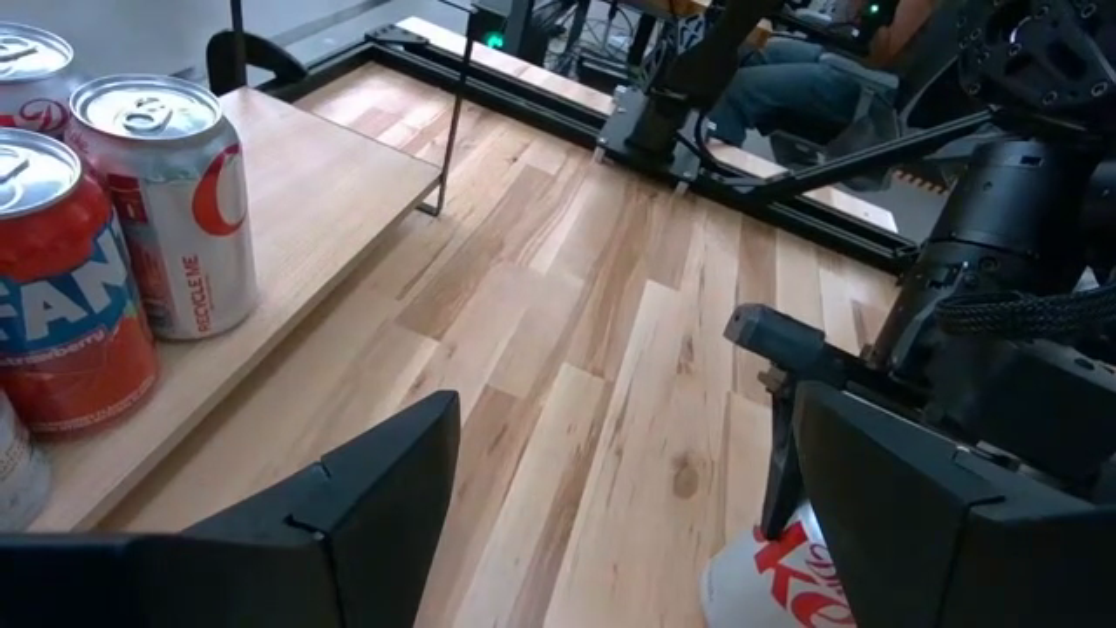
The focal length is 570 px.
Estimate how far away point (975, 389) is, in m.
0.200
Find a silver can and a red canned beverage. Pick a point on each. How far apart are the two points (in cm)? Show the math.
Silver can: at (152, 138), depth ≈ 22.8 cm
Red canned beverage: at (79, 367), depth ≈ 22.6 cm
Difference in the image plane ≈ 9.7 cm
Depth difference = 22.8 - 22.6 = 0.2 cm
Distance = √(difference in the image plane² + depth difference²) = √(9.7² + 0.2²) = 9.7 cm
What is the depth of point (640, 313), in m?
0.505
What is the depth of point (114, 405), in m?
0.253
